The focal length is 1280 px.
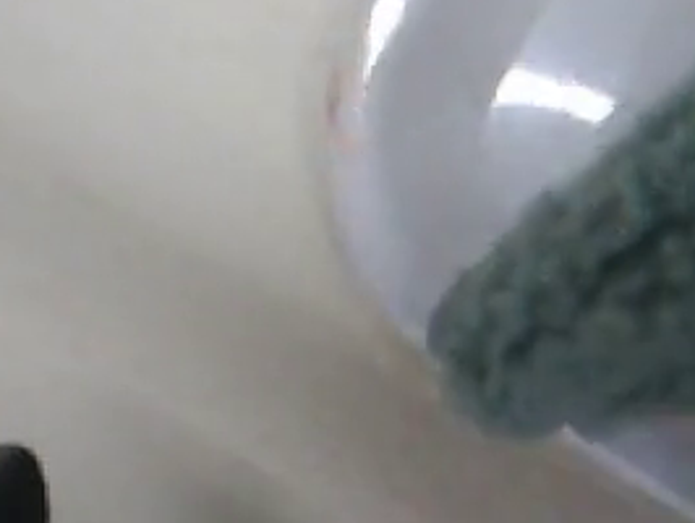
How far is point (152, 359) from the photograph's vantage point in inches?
6.63

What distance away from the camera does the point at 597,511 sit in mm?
165

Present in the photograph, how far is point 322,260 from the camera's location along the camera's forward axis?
16.6 cm

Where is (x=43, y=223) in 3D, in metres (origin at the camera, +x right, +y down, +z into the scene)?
(-0.040, -0.005, 0.168)

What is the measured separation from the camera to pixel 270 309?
16.7 cm

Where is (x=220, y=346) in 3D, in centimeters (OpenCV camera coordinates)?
(-1.6, 1.1, 16.8)

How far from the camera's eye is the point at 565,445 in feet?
0.542

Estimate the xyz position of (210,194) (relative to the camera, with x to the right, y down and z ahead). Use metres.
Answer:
(-0.018, -0.009, 0.166)

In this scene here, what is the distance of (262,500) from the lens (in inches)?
6.63

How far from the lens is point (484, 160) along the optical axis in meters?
0.163

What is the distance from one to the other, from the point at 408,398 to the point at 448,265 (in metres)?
0.018

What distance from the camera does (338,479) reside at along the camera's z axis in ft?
0.549

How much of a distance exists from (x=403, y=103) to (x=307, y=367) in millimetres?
36

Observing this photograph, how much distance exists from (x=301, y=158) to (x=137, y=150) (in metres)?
0.022

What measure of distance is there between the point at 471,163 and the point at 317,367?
33mm

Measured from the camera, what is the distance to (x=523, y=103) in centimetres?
16.2
